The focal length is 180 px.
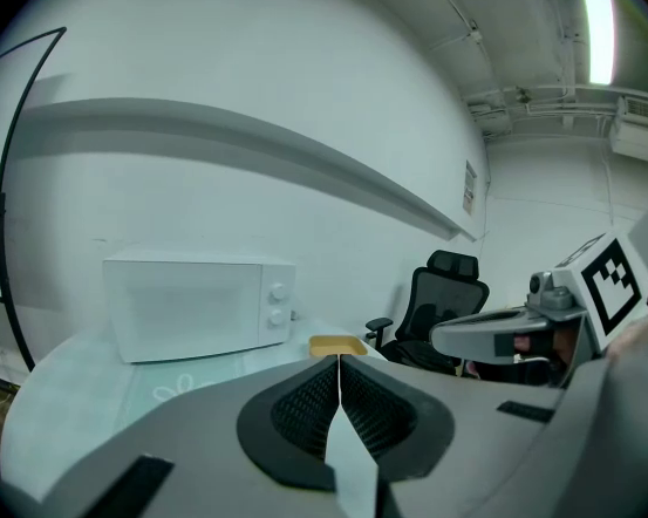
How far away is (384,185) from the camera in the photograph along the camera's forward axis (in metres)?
1.005

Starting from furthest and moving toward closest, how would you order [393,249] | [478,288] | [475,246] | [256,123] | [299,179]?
[475,246], [393,249], [478,288], [299,179], [256,123]

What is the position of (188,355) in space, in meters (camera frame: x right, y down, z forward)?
(-0.333, 0.228, 0.337)

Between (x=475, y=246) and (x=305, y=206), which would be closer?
(x=305, y=206)

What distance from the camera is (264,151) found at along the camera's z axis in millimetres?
697

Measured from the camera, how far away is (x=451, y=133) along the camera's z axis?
4.020 ft

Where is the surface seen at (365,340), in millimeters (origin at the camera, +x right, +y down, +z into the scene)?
(315, 634, 1266)

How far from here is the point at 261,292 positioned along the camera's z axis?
43.4cm

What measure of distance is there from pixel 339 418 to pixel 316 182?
909mm

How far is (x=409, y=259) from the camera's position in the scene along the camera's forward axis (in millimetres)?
1364

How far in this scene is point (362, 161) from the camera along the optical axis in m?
0.783

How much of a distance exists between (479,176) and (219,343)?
2.941 m

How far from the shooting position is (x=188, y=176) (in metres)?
0.569

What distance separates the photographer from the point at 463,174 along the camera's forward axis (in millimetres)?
1429

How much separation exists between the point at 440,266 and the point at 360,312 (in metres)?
0.646

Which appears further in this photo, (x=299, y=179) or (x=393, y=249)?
(x=393, y=249)

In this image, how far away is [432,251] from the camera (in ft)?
5.102

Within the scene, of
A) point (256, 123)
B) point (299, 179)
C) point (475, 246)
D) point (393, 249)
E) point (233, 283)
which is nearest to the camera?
point (233, 283)

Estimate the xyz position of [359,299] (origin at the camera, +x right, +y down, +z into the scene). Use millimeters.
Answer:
(234, 270, 1143)

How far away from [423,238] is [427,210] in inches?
10.18

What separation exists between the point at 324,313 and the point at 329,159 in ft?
2.738

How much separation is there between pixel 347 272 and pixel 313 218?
384 mm

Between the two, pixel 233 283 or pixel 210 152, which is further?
pixel 210 152
